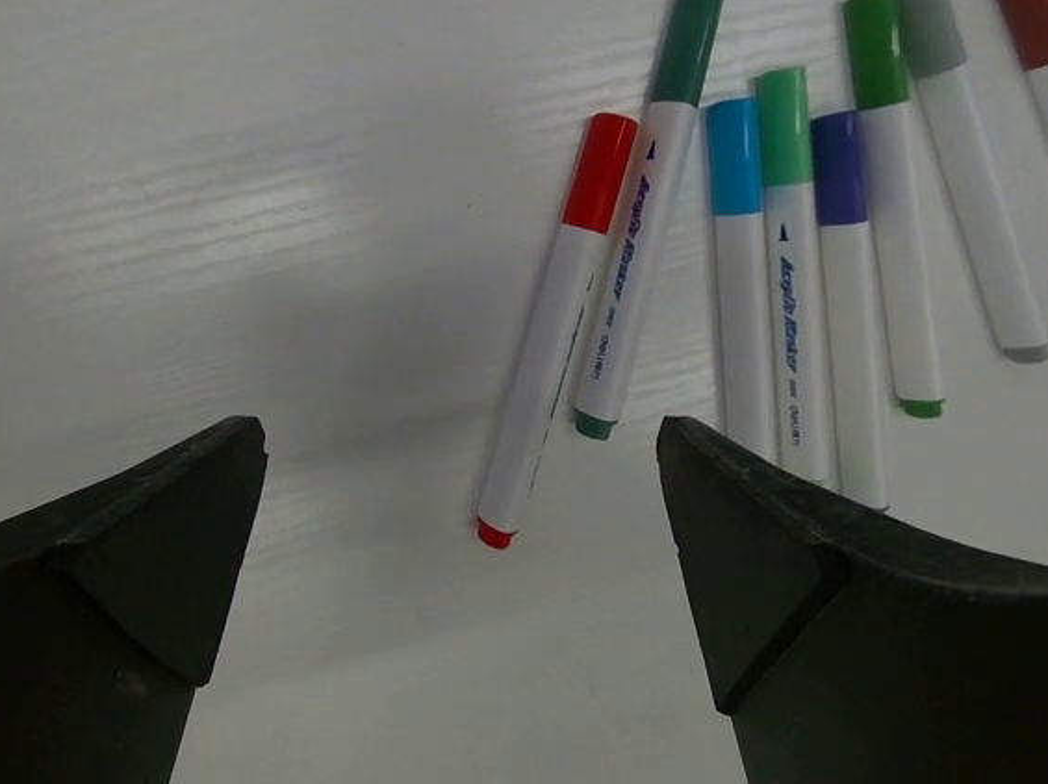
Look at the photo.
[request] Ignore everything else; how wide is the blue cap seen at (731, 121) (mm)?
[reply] approx. 13 millimeters
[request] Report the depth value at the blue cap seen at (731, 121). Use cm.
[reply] approx. 19.2 centimeters
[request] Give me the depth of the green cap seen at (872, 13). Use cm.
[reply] approx. 19.1 centimeters
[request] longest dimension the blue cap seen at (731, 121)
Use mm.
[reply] approx. 30 millimeters
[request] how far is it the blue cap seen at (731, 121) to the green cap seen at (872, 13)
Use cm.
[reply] approx. 4.7 centimeters
